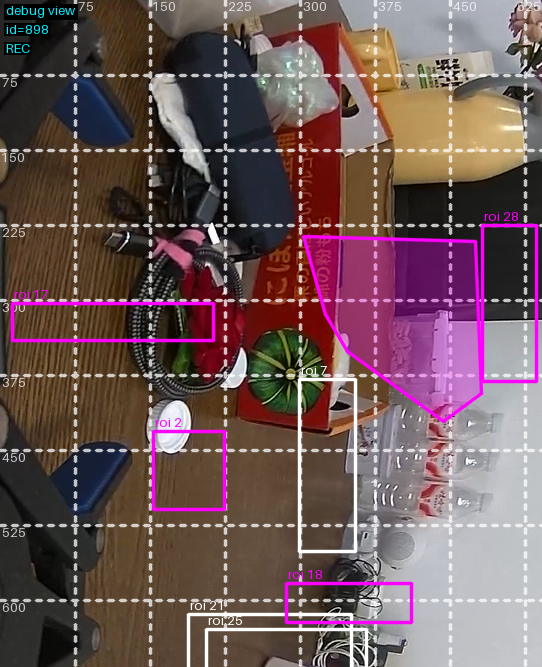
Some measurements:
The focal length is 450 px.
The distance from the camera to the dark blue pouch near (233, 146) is 9.3 inches.
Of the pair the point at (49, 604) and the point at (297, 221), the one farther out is the point at (297, 221).
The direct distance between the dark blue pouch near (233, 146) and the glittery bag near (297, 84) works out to 3.4 inches.
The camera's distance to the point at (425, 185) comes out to 26.3 inches.
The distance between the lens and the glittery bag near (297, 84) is 10.9 inches.
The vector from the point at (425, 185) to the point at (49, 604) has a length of 28.5 inches.
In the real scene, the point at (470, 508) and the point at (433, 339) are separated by 11.2 inches, point to point.
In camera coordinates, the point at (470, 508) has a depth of 24.9 inches.
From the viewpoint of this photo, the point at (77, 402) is 7.6 inches away.
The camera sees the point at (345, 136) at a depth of 19.6 inches.
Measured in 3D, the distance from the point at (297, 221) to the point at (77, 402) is 7.8 inches.
